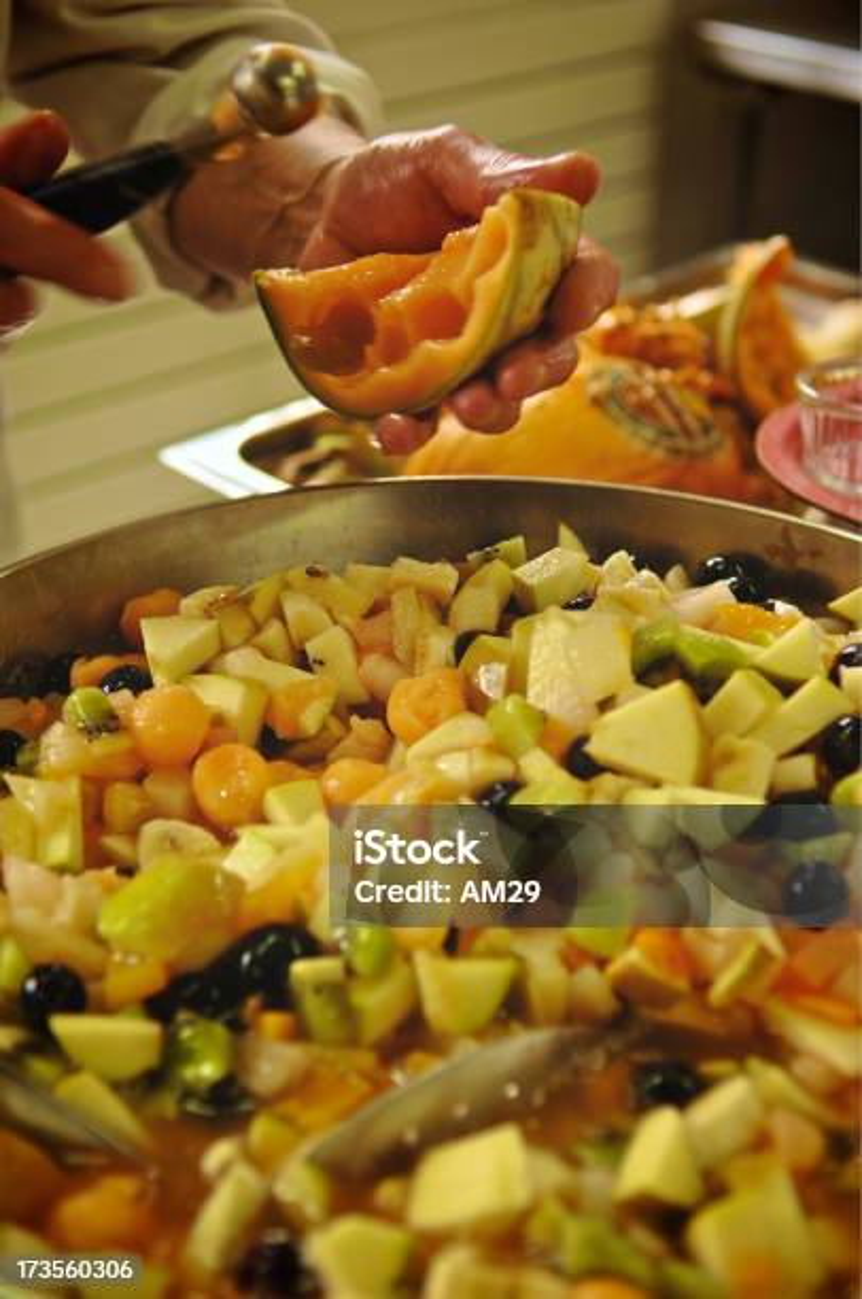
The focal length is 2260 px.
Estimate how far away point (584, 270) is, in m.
0.823
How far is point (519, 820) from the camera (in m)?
0.754
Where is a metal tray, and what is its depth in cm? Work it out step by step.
Position in the image: (294, 423)
Opposite edges: (173, 468), (848, 276)
Span in pixels = sqrt((848 - 173)**2 + (468 - 276)**2) = 702 px
True span ~ 36.0 cm
Distance = focal length * true span / span in pixels = 2260 * 36.0 / 702 = 115.9 cm
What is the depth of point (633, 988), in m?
0.725
